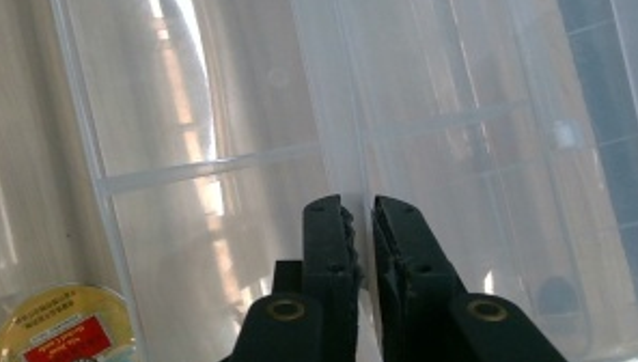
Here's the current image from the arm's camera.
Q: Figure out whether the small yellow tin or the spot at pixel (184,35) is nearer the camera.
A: Of the spot at pixel (184,35) and the small yellow tin, the camera is closer to the small yellow tin.
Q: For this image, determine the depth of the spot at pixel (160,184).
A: As far as I can tell, the spot at pixel (160,184) is 276 mm from the camera.
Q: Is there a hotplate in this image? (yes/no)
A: no
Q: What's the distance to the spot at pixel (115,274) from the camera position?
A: The spot at pixel (115,274) sits 261 mm from the camera.
